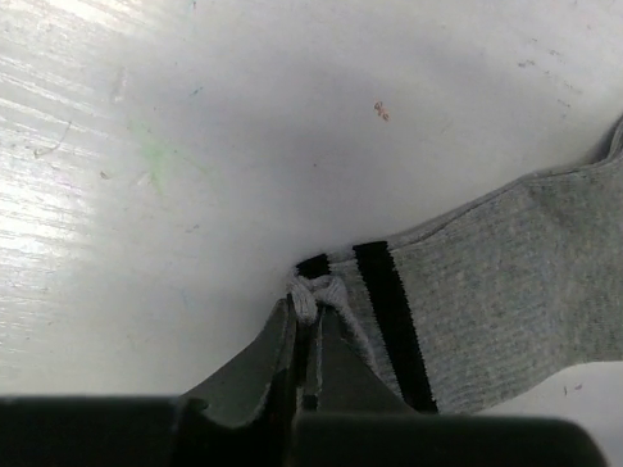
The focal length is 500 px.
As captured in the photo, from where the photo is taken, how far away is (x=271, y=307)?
156 mm

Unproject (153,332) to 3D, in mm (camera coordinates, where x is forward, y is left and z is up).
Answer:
(149, 47, -29)

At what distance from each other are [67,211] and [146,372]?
0.053 meters

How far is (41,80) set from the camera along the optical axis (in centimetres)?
12.2

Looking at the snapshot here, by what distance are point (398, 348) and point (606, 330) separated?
0.291 feet

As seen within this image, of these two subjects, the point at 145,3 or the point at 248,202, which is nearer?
the point at 145,3

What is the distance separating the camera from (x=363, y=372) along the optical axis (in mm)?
90

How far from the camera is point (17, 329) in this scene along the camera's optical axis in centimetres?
13.9

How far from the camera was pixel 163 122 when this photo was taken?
0.132m

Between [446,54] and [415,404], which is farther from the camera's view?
[415,404]

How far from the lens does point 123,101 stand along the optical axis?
0.421 ft

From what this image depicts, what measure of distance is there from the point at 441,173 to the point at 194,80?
0.255 ft

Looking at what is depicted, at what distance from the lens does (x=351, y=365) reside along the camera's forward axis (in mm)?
94

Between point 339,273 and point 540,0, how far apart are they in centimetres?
10.1

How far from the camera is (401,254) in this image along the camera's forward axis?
159mm

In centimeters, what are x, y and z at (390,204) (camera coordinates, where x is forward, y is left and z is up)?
(15.5, -2.4, 0.9)

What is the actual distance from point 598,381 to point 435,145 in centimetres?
13.2

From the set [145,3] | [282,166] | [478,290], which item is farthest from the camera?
[478,290]

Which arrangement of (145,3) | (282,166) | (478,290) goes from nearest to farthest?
1. (145,3)
2. (282,166)
3. (478,290)

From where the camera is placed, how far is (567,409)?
204 millimetres

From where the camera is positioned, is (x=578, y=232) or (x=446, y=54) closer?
(x=446, y=54)

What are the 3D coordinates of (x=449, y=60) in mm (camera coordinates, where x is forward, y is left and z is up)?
(146, -40, 50)
